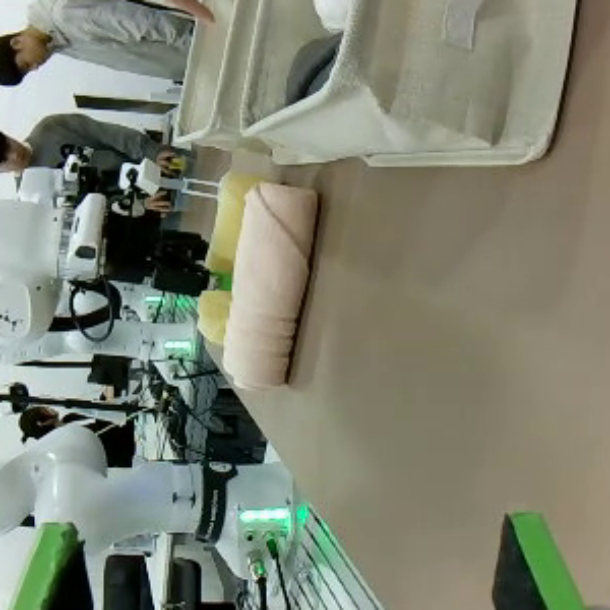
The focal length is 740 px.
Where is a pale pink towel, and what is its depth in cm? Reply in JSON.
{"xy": [271, 267], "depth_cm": 73.2}
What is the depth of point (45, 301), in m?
0.812
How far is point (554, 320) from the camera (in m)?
0.370
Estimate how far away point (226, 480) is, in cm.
113.9
